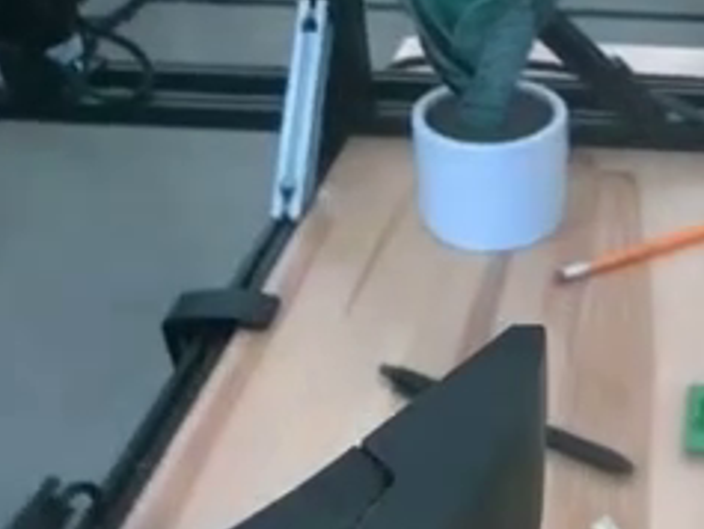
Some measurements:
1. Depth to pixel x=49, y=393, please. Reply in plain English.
Measured from the camera, pixel x=49, y=393 is 72.8 inches away.
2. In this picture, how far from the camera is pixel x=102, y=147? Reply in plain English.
The distance from the camera to pixel x=102, y=147 comes out to 101.1 inches.
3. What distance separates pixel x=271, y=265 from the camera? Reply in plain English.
The estimated depth of pixel x=271, y=265 from the camera is 24.3 inches.
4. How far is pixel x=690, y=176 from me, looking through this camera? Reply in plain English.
Pixel x=690, y=176 appears at a camera distance of 25.0 inches.
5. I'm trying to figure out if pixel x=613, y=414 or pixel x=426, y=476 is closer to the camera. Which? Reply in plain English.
Weighing pixel x=613, y=414 against pixel x=426, y=476 for camera distance, the nearer is pixel x=426, y=476.
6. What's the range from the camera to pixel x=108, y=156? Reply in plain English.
In this image, the depth of pixel x=108, y=156 is roughly 99.3 inches.
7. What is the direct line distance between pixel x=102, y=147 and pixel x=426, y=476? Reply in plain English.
Going straight from pixel x=102, y=147 to pixel x=426, y=476 covers 101.7 inches.
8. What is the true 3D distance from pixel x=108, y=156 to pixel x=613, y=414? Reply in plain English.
The actual distance between pixel x=108, y=156 and pixel x=613, y=414 is close to 86.2 inches.
